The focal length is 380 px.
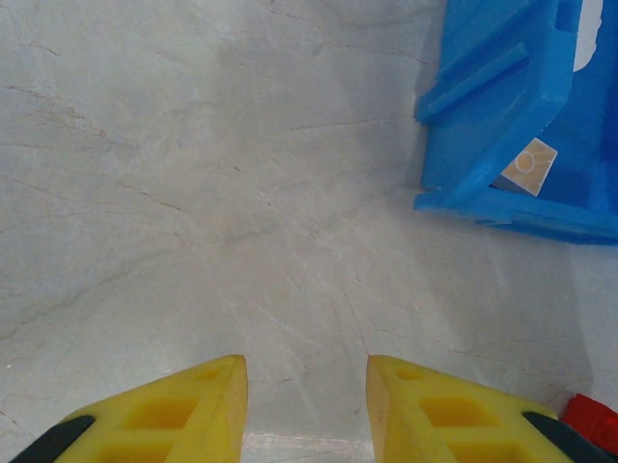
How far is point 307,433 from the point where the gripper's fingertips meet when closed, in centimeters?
16.3

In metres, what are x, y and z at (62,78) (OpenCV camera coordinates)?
(-0.133, -0.085, 0.207)

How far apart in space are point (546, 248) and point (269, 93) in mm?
212

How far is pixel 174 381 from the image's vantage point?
0.247ft

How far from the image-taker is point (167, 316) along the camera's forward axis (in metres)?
0.216

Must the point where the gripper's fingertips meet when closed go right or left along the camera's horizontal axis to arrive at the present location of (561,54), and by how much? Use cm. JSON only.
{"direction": "right", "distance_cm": 9.0}

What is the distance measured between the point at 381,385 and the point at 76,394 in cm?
20.2

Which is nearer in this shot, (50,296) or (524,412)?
(524,412)

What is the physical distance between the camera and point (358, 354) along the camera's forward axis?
23.6 centimetres

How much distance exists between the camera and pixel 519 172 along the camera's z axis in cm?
22.6

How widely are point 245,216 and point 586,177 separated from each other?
23.4cm

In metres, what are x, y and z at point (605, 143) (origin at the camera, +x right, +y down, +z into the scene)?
(0.208, -0.062, 0.258)

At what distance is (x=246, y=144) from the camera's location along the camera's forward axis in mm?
224

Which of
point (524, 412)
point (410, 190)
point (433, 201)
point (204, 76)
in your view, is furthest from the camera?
point (410, 190)

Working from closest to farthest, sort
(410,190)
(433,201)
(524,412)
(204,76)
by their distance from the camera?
(524,412) → (433,201) → (204,76) → (410,190)

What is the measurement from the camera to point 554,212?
0.195m

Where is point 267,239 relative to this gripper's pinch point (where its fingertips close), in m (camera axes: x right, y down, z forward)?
(-0.022, -0.031, 0.134)

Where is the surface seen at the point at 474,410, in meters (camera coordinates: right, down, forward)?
(0.031, 0.032, 0.068)

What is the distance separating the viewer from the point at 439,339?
0.245 m

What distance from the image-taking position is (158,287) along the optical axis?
0.707ft

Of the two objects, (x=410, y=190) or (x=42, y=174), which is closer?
(x=42, y=174)

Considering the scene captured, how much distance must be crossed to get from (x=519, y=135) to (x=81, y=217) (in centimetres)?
21.8

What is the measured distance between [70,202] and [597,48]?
35.5 cm

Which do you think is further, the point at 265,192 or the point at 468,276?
the point at 468,276

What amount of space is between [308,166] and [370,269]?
0.075 meters

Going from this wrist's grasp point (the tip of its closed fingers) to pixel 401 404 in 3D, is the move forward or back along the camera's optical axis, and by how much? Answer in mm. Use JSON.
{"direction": "back", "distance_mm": 27}

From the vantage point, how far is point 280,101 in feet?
0.747
